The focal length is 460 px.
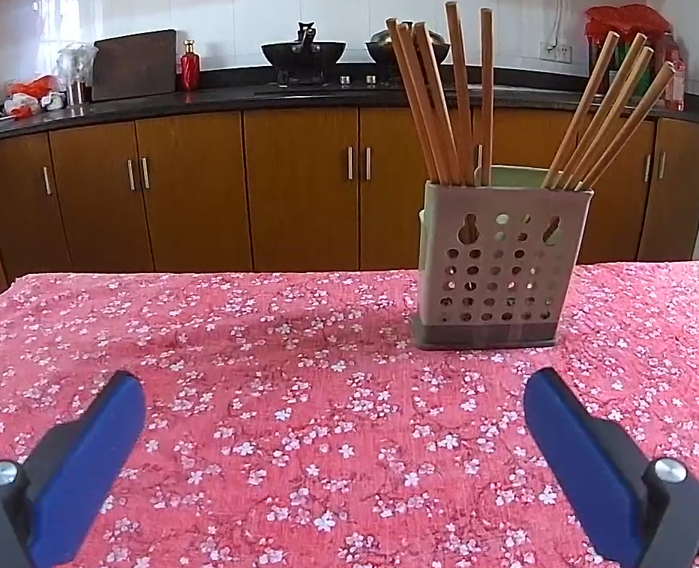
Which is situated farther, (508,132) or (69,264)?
(69,264)

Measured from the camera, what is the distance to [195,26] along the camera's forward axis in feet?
5.541

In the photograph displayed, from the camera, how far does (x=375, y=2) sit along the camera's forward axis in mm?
1684

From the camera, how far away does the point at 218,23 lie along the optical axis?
1690mm

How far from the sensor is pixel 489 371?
343 mm

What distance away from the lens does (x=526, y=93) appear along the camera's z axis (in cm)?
157.4

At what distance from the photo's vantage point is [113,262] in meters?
1.562

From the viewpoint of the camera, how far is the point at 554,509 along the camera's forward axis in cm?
22.3

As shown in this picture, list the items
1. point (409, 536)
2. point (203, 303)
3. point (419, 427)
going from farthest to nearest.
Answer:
1. point (203, 303)
2. point (419, 427)
3. point (409, 536)

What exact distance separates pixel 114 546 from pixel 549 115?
1.611 m

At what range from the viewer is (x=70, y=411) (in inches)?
11.25

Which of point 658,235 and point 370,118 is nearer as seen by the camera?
point 370,118

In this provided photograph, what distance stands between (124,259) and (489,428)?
1581 mm

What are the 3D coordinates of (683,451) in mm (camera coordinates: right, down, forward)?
(231, 121, 242)

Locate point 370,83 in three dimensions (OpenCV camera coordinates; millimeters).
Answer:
(74, -688, 1484)

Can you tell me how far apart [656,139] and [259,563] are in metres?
1.862

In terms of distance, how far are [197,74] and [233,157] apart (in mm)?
623

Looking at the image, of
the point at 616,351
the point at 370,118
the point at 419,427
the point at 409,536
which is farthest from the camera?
the point at 370,118

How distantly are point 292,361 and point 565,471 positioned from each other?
28.6 centimetres

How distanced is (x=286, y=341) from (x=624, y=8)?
2217 millimetres

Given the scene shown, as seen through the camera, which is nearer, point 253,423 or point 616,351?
point 253,423

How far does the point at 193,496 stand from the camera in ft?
0.770

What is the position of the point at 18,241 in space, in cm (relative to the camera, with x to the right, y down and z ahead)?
(-133.2, -14.7, 150.5)
